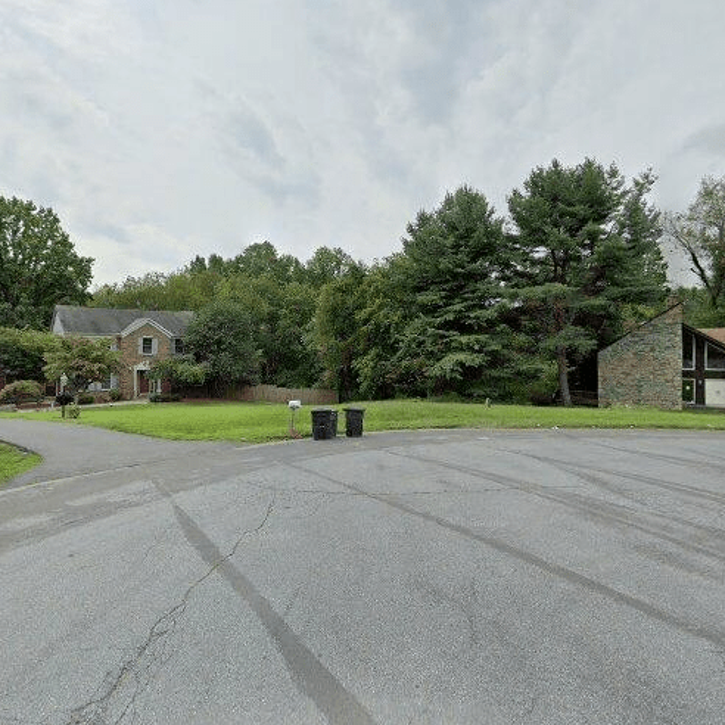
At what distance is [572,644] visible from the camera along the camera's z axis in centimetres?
354

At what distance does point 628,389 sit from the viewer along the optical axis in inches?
1141

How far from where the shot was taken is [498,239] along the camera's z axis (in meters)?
29.2

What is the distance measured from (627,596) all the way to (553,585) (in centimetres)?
60

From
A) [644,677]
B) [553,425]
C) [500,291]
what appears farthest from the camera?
[500,291]

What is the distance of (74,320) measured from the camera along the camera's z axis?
36.2m

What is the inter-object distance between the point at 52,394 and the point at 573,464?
35.6 m

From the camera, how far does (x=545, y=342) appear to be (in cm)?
2766

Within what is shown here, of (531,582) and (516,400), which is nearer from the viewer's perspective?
(531,582)

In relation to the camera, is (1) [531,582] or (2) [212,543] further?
(2) [212,543]

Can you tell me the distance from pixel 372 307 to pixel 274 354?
14386 mm

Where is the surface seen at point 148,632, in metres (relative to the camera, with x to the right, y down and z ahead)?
(-1.71, 2.14, 3.56)

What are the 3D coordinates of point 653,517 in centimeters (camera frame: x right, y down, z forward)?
(400, 213, 669)

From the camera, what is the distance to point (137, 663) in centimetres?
318

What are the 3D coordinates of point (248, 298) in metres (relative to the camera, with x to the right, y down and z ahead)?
(-11.08, -6.27, 42.88)

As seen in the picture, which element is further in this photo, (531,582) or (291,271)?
(291,271)

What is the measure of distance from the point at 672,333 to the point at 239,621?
103 ft

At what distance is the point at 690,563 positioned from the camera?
203 inches

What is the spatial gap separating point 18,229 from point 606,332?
51882 mm

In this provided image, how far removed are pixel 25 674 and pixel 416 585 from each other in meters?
3.14

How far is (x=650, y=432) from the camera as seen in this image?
1641 cm

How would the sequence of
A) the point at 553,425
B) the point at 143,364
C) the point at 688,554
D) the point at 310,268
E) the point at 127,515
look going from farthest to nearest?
the point at 310,268 > the point at 143,364 > the point at 553,425 > the point at 127,515 > the point at 688,554

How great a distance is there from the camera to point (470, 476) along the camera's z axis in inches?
354
